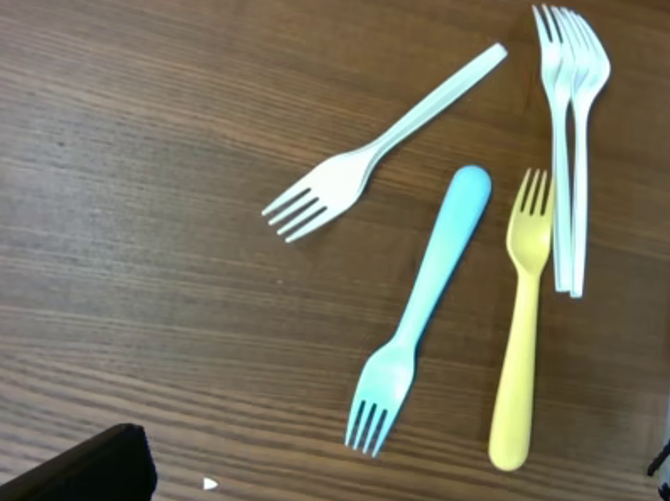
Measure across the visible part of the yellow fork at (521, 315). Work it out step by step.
True size ~ 16.2 cm
Endpoints: (509, 470), (534, 171)
Size in the image = sqrt((534 - 509)**2 + (470 - 171)**2) = 300 px
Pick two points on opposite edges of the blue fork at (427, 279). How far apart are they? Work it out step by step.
True size ~ 15.8 cm
Endpoints: (357, 448), (474, 167)
Size in the image = sqrt((474 - 357)**2 + (448 - 167)**2) = 304 px
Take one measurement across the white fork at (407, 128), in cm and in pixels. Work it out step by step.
True size ~ 16.0 cm
Endpoints: (279, 228), (504, 54)
Size in the image = sqrt((504 - 279)**2 + (228 - 54)**2) = 284 px
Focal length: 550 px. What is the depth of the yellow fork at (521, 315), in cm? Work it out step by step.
Depth = focal length * true size / size in the image = 550 * 16.2 / 300 = 29.7 cm
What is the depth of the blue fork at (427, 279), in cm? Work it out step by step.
Depth = focal length * true size / size in the image = 550 * 15.8 / 304 = 28.6 cm
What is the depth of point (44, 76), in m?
0.26
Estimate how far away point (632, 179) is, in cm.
32.2
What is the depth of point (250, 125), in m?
0.28
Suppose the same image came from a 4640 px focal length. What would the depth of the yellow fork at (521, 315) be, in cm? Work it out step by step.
Depth = focal length * true size / size in the image = 4640 * 16.2 / 300 = 250.6 cm
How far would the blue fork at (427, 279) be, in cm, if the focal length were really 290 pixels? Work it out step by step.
Depth = focal length * true size / size in the image = 290 * 15.8 / 304 = 15.1 cm
